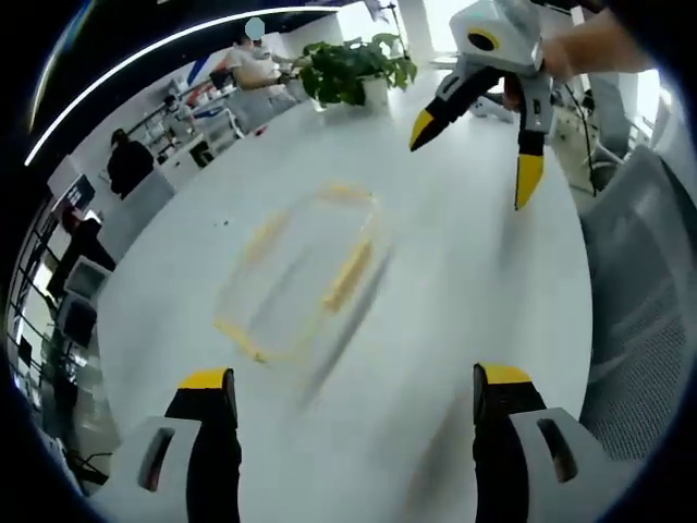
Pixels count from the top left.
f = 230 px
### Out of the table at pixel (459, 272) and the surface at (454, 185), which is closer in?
the table at pixel (459, 272)

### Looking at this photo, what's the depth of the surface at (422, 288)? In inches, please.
~8.9 in

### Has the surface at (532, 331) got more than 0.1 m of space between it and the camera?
yes

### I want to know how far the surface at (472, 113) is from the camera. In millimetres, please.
~492 mm

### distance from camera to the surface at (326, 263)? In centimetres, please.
~27.7 cm

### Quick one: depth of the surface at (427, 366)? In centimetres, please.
~17.8 cm

